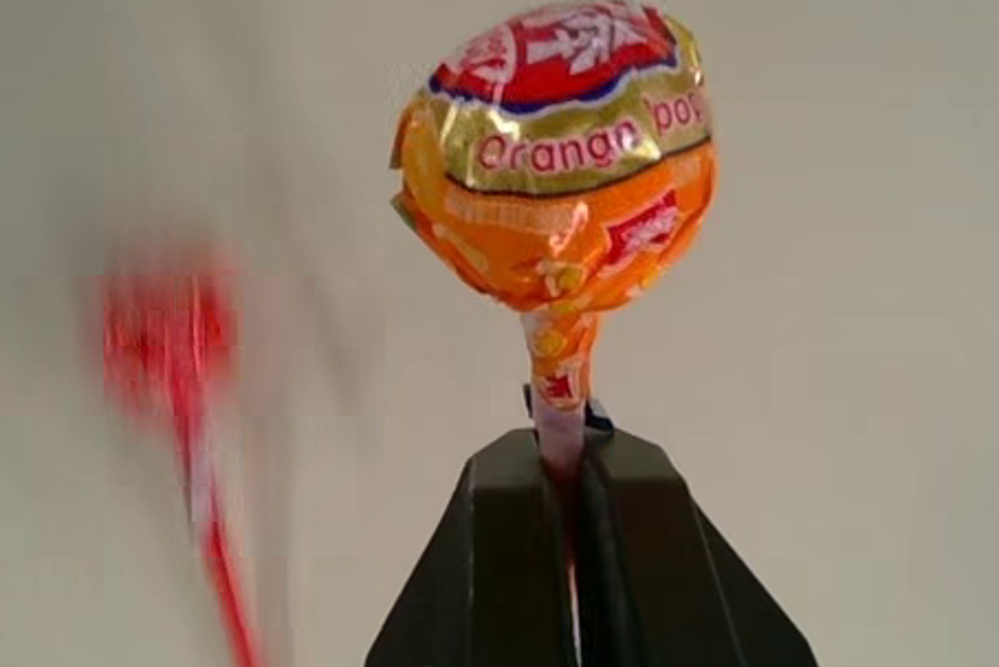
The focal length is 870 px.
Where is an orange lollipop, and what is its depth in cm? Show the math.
Pixel: (553, 150)
Edges: (466, 283), (714, 131)
Size in the image = sqrt((714 - 466)^2 + (283 - 131)^2) = 291 px
True size ≈ 3.0 cm
Depth = focal length * true size / size in the image = 870 * 3.0 / 291 = 9.0 cm
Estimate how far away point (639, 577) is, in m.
0.070
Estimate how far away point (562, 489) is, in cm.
9.1
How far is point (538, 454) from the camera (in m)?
0.091
